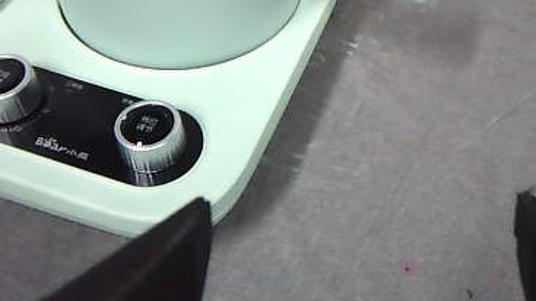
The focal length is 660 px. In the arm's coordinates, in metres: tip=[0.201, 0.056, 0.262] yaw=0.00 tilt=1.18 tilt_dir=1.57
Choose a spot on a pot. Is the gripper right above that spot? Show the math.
Pot: at (202, 6)
Spot straight below the gripper: below the picture
Offset right in the picture ≈ -0.085 m
Offset up in the picture ≈ 0.208 m
Picture right, in the arm's axes = (cos(yaw), sin(yaw)) = (cos(0.00), sin(0.00)) = (1.000, 0.000)
Picture up, in the arm's axes = (-sin(yaw), cos(yaw)) = (0.000, 1.000)
Move = offset right × picture right + offset up × picture up = -0.085 × (1.000, 0.000) + 0.208 × (0.000, 1.000) = (-0.085, 0.208) m
Target = tip + move = (0.201, 0.056) + (-0.085, 0.208) = (0.116, 0.264) m
Length of the move = √((-0.085)² + 0.208²) = 0.225 m
Lined up (within 0.02 m)? 0.225 ≥ 0.02, so no
